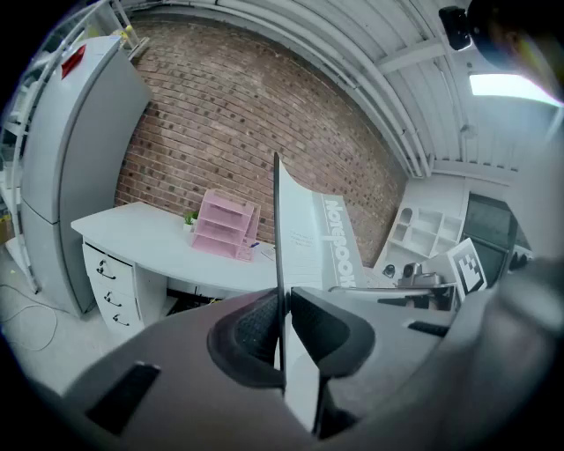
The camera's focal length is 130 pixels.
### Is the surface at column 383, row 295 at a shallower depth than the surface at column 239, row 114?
Yes.

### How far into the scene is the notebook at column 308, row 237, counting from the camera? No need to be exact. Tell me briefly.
Looks like 15 cm.

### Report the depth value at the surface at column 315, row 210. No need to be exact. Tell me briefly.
Maybe 17 cm.

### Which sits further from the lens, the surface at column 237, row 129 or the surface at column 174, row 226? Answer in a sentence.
The surface at column 237, row 129, it's more distant.

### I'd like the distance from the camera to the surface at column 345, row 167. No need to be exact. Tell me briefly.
Estimated at 125 cm.

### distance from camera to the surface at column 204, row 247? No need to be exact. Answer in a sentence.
That's 62 cm.

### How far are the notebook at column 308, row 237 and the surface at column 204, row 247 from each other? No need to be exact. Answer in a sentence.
I'd say 65 cm.

